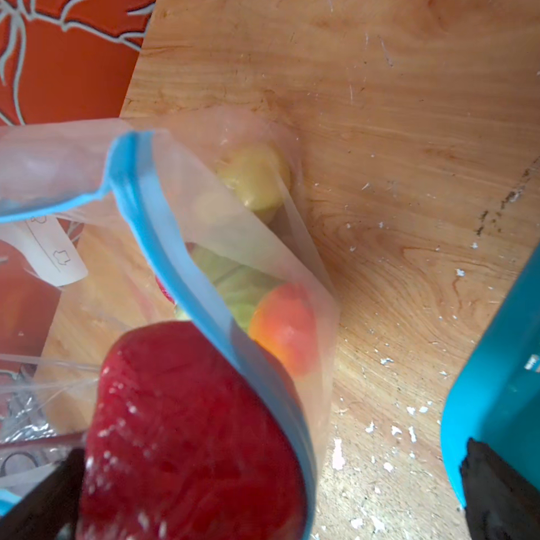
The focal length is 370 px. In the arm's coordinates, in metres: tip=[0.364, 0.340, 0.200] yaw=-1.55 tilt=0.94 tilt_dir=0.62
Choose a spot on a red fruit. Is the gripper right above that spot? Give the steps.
Red fruit: pixel (188, 464)
Spot straight below the gripper: (278, 462)
Offset right in the image: about 0.003 m
Offset up in the image: about 0.006 m
Image right, in the arm's axes = (cos(yaw), sin(yaw)) = (cos(-1.55), sin(-1.55)) = (0.021, -1.000)
Image up, in the arm's axes = (-sin(yaw), cos(yaw)) = (1.000, 0.021)
Move = offset right * image right + offset up * image up = 0.003 * (0.021, -1.000) + 0.006 * (1.000, 0.021) = (0.006, -0.003) m
Target = tip + move = (0.364, 0.340) + (0.006, -0.003) = (0.370, 0.337) m
Distance to move = sqrt(0.006^2 + (-0.003)^2) = 0.007 m
Lined up (within 0.02 m)? 0.007 < 0.02, so yes
